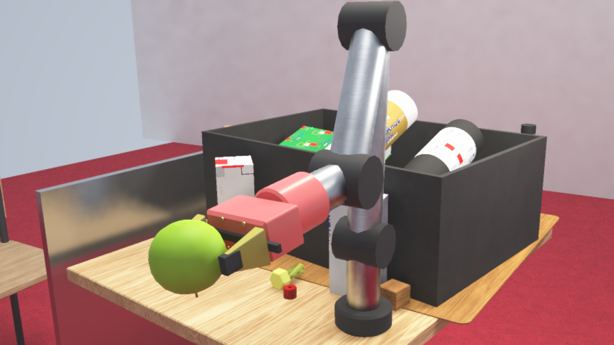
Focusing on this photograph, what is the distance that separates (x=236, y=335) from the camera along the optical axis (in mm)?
923

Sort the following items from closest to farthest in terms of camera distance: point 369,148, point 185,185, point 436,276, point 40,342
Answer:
1. point 369,148
2. point 436,276
3. point 185,185
4. point 40,342

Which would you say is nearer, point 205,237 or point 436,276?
point 205,237

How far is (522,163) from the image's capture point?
1.151m

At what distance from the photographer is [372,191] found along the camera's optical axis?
75.9 centimetres

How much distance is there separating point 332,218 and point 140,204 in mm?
529

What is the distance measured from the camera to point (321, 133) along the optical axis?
4.677 ft

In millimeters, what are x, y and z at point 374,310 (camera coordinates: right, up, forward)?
(102, -209, 919)

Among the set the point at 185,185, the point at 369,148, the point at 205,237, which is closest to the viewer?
the point at 205,237

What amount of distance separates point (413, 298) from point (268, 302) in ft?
0.802

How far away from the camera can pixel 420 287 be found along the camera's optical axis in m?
1.008

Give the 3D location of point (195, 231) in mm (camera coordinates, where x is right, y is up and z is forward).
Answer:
(-105, -56, 576)

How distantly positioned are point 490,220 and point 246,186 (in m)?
0.453

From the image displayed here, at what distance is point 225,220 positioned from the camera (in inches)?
25.46

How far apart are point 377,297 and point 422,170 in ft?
0.929

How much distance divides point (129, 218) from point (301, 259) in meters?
0.408

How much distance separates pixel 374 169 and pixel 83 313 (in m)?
0.817

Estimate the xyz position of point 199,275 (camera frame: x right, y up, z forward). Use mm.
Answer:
(-100, -96, 567)

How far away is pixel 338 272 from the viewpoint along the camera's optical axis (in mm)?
1032

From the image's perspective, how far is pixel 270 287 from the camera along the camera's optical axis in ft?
3.544

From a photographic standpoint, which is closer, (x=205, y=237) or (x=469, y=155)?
(x=205, y=237)

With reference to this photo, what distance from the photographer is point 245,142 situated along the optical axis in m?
1.239
